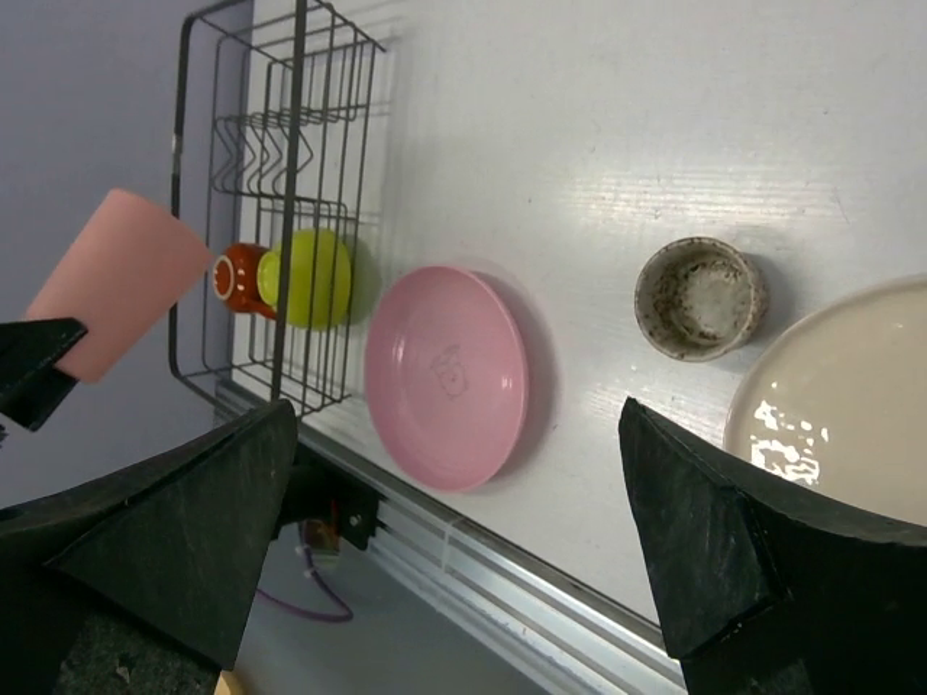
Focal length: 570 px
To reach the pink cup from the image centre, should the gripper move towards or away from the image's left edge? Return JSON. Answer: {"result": "towards"}
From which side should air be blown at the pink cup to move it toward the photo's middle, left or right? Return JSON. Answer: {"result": "left"}
